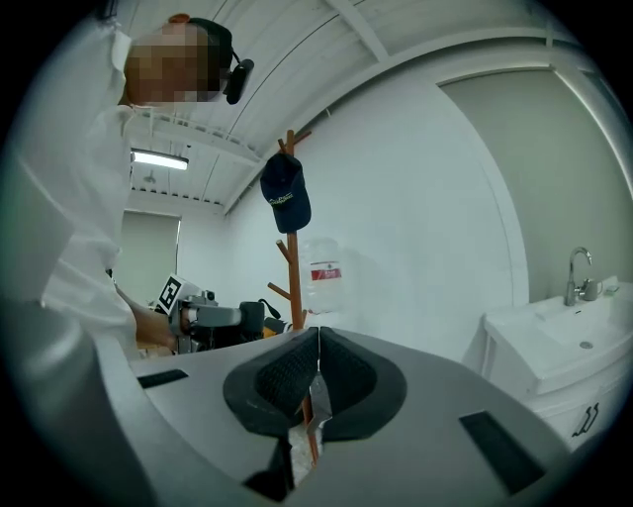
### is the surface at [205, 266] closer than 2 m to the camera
No.

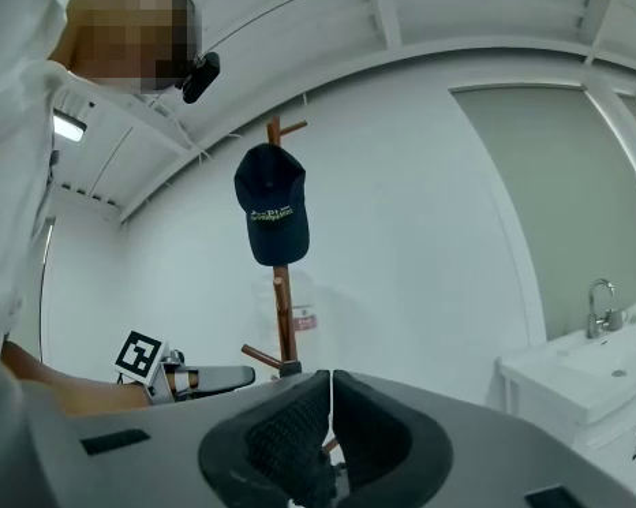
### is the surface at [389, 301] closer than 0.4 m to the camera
No.

